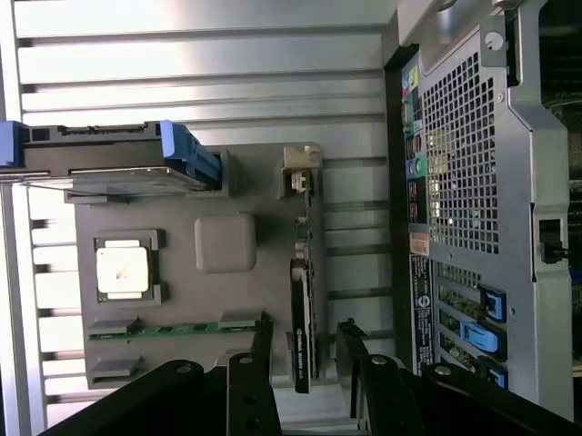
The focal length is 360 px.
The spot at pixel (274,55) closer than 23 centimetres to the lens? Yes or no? no
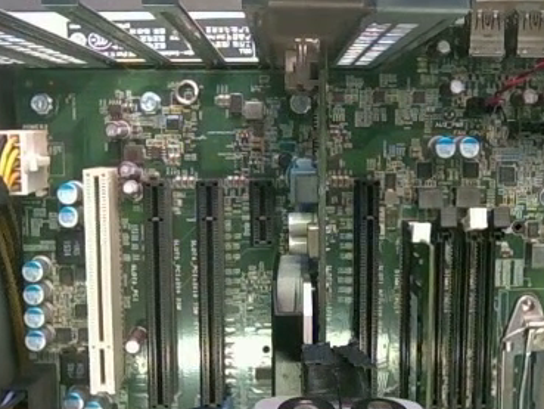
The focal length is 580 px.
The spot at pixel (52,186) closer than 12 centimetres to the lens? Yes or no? no
